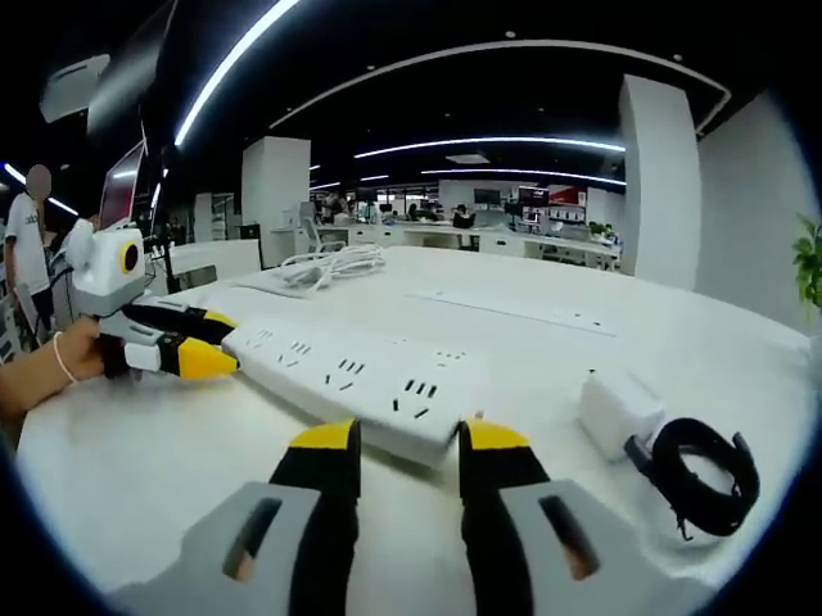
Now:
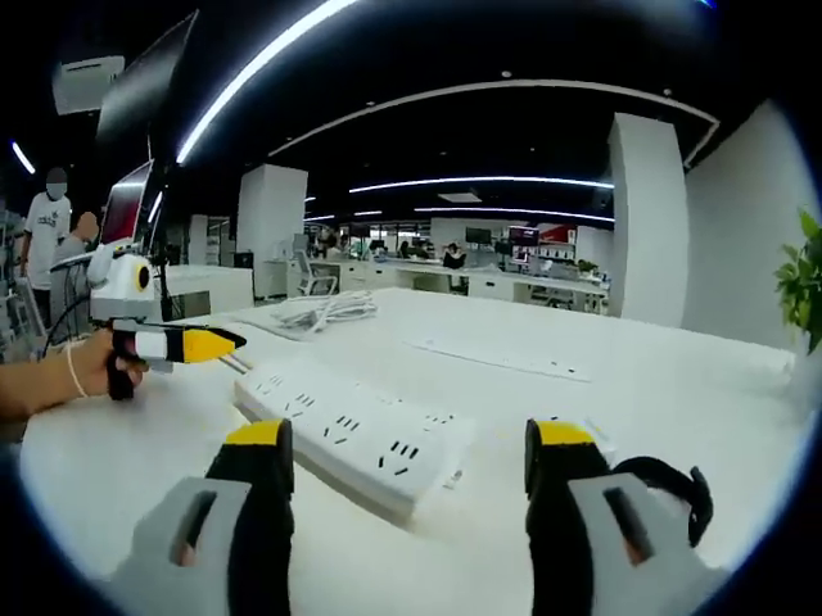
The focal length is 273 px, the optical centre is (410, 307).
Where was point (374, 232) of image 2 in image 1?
[381, 197]
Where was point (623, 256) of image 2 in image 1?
[636, 219]
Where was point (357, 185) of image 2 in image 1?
[362, 150]
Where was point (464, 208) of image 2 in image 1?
[472, 169]
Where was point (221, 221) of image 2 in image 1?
[226, 197]
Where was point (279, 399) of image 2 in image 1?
[272, 352]
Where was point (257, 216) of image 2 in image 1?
[261, 188]
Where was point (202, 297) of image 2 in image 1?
[208, 271]
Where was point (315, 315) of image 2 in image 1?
[319, 271]
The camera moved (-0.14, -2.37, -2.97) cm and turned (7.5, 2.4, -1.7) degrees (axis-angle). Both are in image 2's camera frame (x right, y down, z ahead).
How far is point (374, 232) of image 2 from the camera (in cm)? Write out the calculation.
Same point in image 1: (381, 197)
Lens distortion: small
With the camera's turn undone = (381, 197) rotated by (-7.5, -2.4, 1.7) degrees = (373, 235)
Disparity in y = 235 − 232 = 3 px, too small to triangulate
Depth ≈ 500.3 cm
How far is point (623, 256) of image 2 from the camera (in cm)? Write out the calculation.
Same point in image 1: (636, 219)
Lens distortion: too large to triangulate
Depth ≈ 198.1 cm
